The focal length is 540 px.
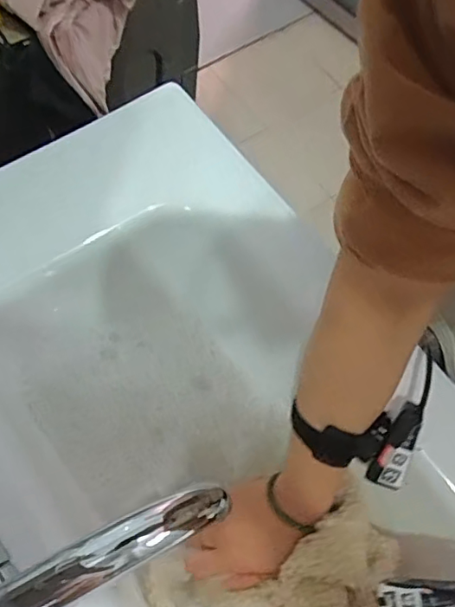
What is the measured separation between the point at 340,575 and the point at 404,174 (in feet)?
1.114

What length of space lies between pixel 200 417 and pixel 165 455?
5.3 cm

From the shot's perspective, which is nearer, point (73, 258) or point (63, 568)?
point (63, 568)

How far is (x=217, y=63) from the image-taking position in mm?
1762

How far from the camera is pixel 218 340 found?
1.898ft

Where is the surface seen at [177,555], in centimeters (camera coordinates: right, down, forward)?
(-4.6, 23.3, 47.4)

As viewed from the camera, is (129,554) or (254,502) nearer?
(129,554)

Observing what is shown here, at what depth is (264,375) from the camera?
56.4 cm

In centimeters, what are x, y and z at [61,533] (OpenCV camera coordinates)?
(-15.4, 21.5, 47.2)

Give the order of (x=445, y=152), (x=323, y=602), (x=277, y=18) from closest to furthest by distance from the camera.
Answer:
1. (x=445, y=152)
2. (x=323, y=602)
3. (x=277, y=18)

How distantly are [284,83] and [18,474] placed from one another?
66.71 inches

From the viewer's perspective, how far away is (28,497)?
48.1cm

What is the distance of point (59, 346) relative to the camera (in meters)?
0.547

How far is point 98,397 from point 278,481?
0.669ft

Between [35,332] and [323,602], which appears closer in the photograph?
[323,602]

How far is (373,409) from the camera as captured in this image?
0.416m

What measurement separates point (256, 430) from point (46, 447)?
0.704 ft

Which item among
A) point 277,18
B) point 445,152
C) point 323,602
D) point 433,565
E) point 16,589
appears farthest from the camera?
point 277,18

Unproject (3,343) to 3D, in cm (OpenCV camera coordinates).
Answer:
(-21.9, 4.2, 51.3)

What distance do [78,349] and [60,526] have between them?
0.178 meters

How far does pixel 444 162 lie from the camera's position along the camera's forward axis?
24.9cm

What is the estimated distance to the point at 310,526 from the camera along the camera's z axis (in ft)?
1.553

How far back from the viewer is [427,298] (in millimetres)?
363
